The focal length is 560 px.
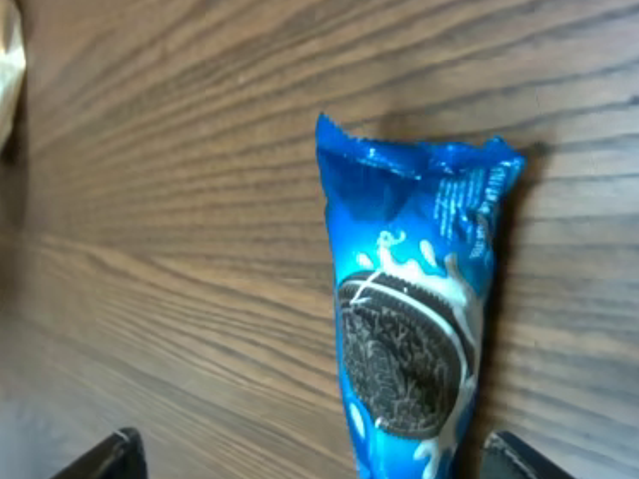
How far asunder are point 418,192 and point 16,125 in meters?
0.354

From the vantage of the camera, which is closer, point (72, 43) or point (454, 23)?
point (454, 23)

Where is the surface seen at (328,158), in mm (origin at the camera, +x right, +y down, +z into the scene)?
(2, -22, 153)

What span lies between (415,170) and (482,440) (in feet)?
0.307

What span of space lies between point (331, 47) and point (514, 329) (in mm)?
112

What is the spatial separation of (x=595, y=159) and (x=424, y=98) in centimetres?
5.4

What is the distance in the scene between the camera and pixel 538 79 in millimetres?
149

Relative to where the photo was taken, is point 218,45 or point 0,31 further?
point 0,31

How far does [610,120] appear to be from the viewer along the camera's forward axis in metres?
0.139

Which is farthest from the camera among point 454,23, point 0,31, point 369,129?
point 0,31

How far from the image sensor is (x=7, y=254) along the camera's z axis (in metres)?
0.454

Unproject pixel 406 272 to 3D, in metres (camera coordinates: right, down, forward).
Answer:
(0.023, 0.009, 0.148)

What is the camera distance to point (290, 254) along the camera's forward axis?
225 mm

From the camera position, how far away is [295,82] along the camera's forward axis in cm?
20.8

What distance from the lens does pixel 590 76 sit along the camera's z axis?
141 mm

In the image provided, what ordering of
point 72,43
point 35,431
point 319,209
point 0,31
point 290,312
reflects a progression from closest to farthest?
point 319,209, point 290,312, point 72,43, point 0,31, point 35,431

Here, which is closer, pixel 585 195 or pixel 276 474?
pixel 585 195

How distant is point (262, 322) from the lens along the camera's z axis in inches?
9.60

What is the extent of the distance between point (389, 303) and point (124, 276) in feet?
0.721

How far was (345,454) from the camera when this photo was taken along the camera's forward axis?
0.732 ft

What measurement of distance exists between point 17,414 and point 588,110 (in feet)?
1.813

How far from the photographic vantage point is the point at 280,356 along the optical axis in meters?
0.240

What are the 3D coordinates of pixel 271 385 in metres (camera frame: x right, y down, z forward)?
(-0.022, 0.066, 0.248)
